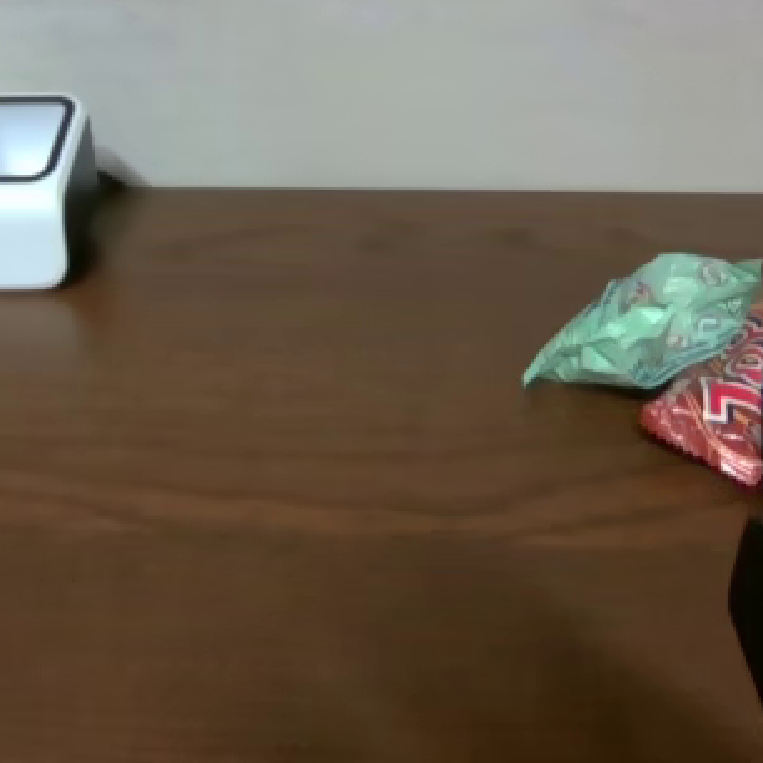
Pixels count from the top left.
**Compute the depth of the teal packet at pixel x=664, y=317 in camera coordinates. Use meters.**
0.37

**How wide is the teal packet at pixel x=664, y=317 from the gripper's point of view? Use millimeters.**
50

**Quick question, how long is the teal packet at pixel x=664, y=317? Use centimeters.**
11

